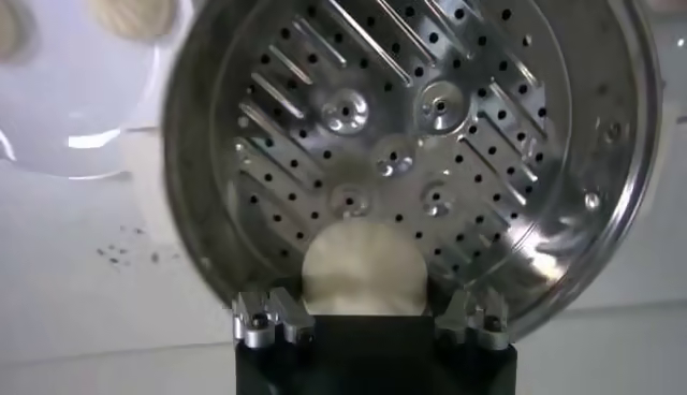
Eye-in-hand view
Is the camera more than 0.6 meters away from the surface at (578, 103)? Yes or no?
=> No
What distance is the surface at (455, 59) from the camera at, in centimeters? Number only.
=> 25.4
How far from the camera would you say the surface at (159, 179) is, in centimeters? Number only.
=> 22.5
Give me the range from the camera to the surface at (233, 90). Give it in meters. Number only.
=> 0.254
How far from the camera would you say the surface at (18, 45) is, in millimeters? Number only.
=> 369
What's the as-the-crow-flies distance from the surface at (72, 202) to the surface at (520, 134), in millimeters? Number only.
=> 515
